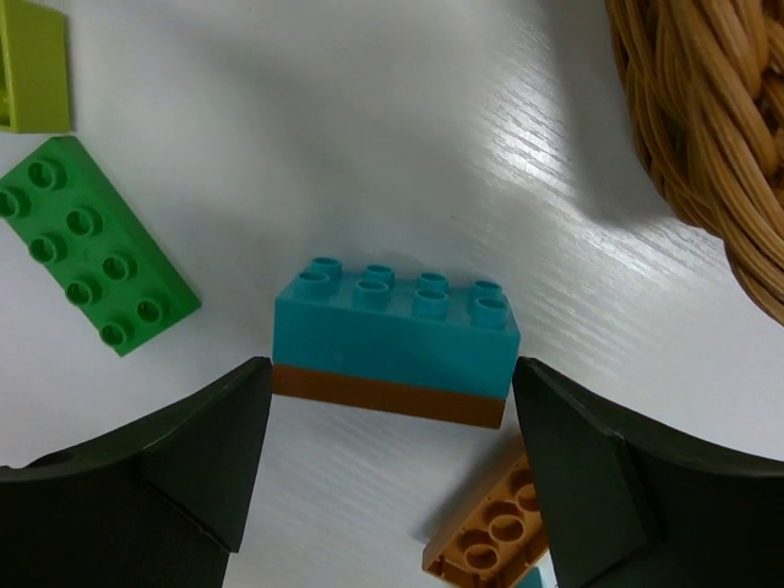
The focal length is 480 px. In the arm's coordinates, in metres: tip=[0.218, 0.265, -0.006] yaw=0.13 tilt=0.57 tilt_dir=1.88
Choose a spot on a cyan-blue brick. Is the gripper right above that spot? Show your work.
Cyan-blue brick: at (374, 325)
Spot straight below the gripper: (391, 369)
Error right in the picture ≈ -0.002 m
Error up in the picture ≈ 0.021 m
Picture right, in the arm's axes = (cos(yaw), sin(yaw)) = (cos(0.13), sin(0.13)) = (0.992, 0.130)
Picture up, in the arm's axes = (-sin(yaw), cos(yaw)) = (-0.130, 0.992)
Move = error right × picture right + error up × picture up = -0.002 × (0.992, 0.130) + 0.021 × (-0.130, 0.992) = (-0.005, 0.021) m
New position = tip + move = (0.218, 0.265) + (-0.005, 0.021) = (0.213, 0.286) m
Length of the move = √((-0.005)² + 0.021²) = 0.022 m
Lined up (within 0.02 m)? 0.022 ≥ 0.02, so no
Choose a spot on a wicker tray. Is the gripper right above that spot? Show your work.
Wicker tray: at (701, 61)
Spot straight below the gripper: (391, 369)
Error right in the picture ≈ 0.054 m
Error up in the picture ≈ 0.078 m
Picture right, in the arm's axes = (cos(yaw), sin(yaw)) = (cos(0.13), sin(0.13)) = (0.992, 0.130)
Picture up, in the arm's axes = (-sin(yaw), cos(yaw)) = (-0.130, 0.992)
Move = error right × picture right + error up × picture up = 0.054 × (0.992, 0.130) + 0.078 × (-0.130, 0.992) = (0.043, 0.084) m
New position = tip + move = (0.218, 0.265) + (0.043, 0.084) = (0.261, 0.349) m
Length of the move = √(0.043² + 0.084²) = 0.094 m
Lined up (within 0.02 m)? 0.094 ≥ 0.02, so no
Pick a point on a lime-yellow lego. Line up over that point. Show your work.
Lime-yellow lego: at (33, 82)
Spot straight below the gripper: (391, 369)
Error right in the picture ≈ -0.093 m
Error up in the picture ≈ 0.083 m
Picture right, in the arm's axes = (cos(yaw), sin(yaw)) = (cos(0.13), sin(0.13)) = (0.992, 0.130)
Picture up, in the arm's axes = (-sin(yaw), cos(yaw)) = (-0.130, 0.992)
Move = error right × picture right + error up × picture up = -0.093 × (0.992, 0.130) + 0.083 × (-0.130, 0.992) = (-0.103, 0.070) m
New position = tip + move = (0.218, 0.265) + (-0.103, 0.070) = (0.115, 0.335) m
Length of the move = √((-0.103)² + 0.070²) = 0.125 m
Lined up before the move (within 0.02 m)? 0.125 ≥ 0.02, so no
